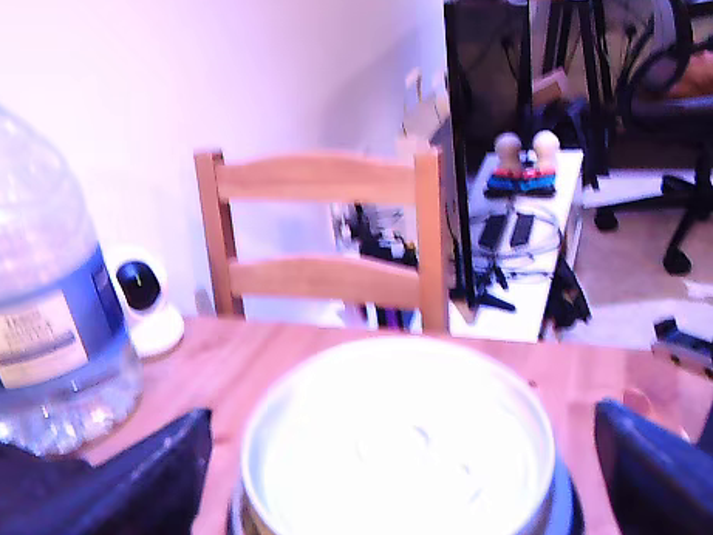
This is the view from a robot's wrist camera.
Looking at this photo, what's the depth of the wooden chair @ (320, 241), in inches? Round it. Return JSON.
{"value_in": 53}
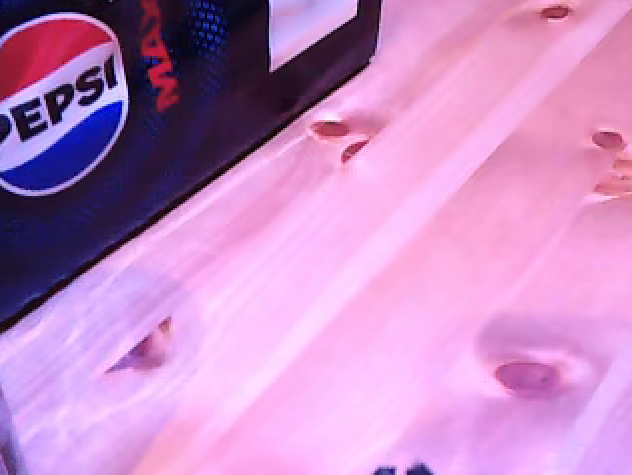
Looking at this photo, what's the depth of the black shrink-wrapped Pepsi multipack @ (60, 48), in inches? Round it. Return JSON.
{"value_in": 11}
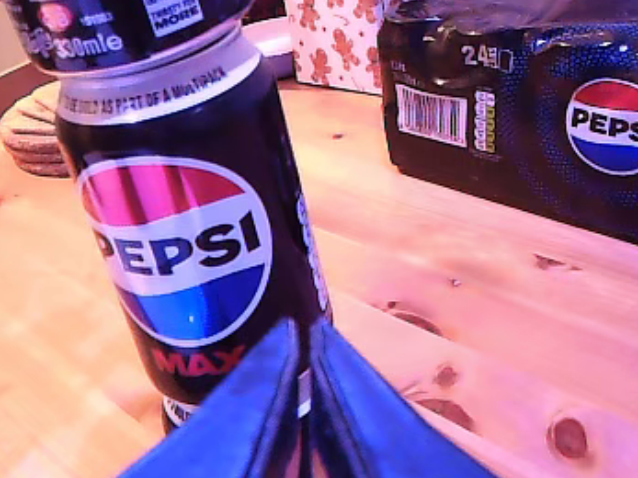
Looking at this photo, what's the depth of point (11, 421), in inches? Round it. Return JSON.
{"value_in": 18}
